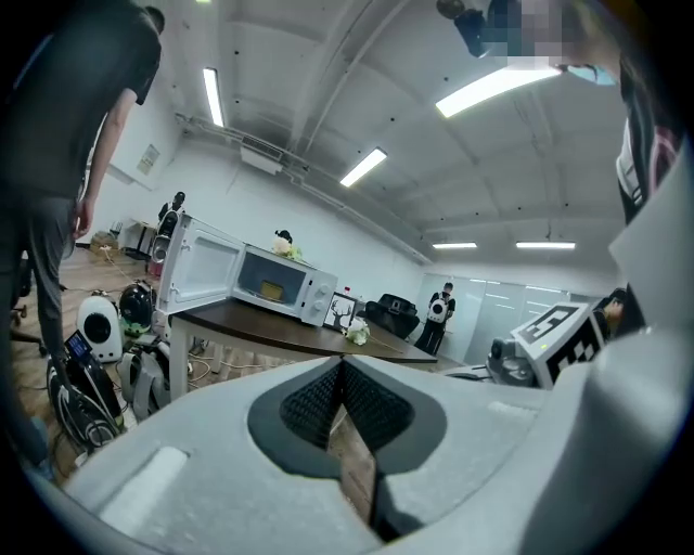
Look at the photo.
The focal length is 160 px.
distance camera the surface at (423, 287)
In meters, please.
5.47
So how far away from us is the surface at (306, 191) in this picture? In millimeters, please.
3768
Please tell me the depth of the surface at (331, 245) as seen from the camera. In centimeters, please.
420
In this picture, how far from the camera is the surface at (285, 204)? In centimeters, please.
361
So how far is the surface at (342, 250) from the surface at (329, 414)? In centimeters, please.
432
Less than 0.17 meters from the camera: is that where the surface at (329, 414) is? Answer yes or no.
Yes.
